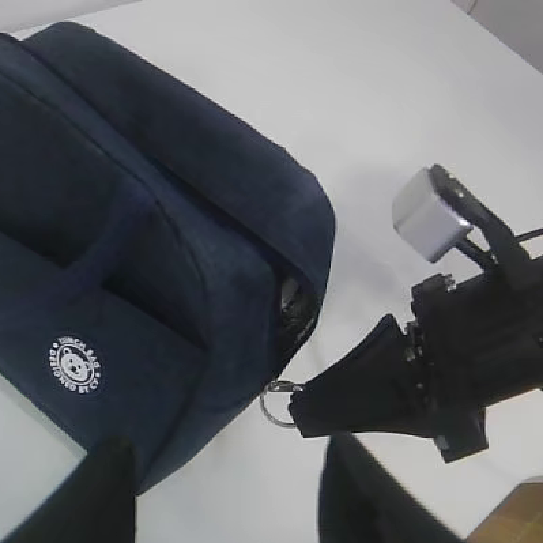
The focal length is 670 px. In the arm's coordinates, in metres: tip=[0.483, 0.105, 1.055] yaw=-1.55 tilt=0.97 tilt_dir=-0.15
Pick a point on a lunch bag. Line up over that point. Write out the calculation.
Lunch bag: at (94, 232)
Spot straight below the gripper: below the picture
Error right in the picture ≈ -0.029 m
Error up in the picture ≈ 0.153 m
Picture right, in the arm's axes = (cos(yaw), sin(yaw)) = (cos(-1.55), sin(-1.55)) = (0.021, -1.000)
Picture up, in the arm's axes = (-sin(yaw), cos(yaw)) = (1.000, 0.021)
Move = error right × picture right + error up × picture up = -0.029 × (0.021, -1.000) + 0.153 × (1.000, 0.021) = (0.152, 0.032) m
Goal = tip + move = (0.483, 0.105) + (0.152, 0.032) = (0.635, 0.137) m
Length of the move = √(0.152² + 0.032²) = 0.155 m
Lined up to begin with (within 0.02 m)? 0.155 ≥ 0.02, so no
